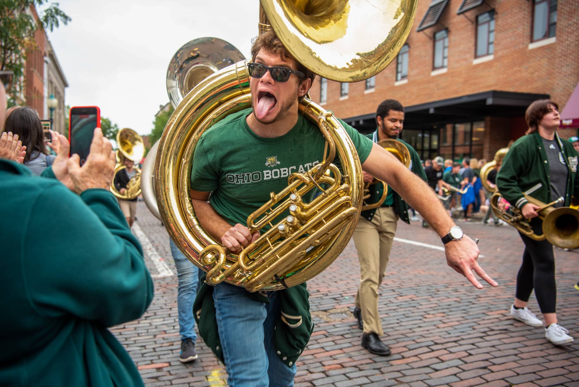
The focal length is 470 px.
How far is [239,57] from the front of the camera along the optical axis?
3.79 meters

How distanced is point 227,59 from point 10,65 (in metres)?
7.99

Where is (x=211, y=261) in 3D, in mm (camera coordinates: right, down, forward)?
(-350, 306, 2125)

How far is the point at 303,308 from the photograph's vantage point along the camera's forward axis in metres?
2.39

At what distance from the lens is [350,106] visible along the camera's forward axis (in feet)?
90.3

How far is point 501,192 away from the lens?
4453mm

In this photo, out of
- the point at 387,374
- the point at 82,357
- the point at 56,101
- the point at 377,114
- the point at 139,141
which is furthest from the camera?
the point at 56,101

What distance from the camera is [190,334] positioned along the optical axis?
3.80 metres

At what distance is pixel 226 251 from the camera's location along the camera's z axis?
7.03 ft

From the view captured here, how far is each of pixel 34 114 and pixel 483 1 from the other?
18.8 metres

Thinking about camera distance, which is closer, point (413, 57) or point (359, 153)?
point (359, 153)

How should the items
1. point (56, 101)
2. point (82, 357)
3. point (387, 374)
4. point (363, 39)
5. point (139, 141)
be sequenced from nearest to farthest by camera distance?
1. point (82, 357)
2. point (363, 39)
3. point (387, 374)
4. point (139, 141)
5. point (56, 101)

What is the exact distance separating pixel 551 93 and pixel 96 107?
1747 centimetres

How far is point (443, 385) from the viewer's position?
10.8ft

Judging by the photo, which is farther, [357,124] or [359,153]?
[357,124]

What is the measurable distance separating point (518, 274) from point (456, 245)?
2.90 metres

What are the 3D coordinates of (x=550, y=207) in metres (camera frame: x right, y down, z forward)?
(2.32, 0.13, 4.20)

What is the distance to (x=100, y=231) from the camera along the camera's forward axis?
45.1 inches

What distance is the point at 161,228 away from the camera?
1243cm

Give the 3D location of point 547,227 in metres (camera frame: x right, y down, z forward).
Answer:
(2.23, 0.30, 4.09)

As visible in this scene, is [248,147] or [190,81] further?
[190,81]

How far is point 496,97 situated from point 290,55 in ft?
51.4

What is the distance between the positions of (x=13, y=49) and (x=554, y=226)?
10389 mm
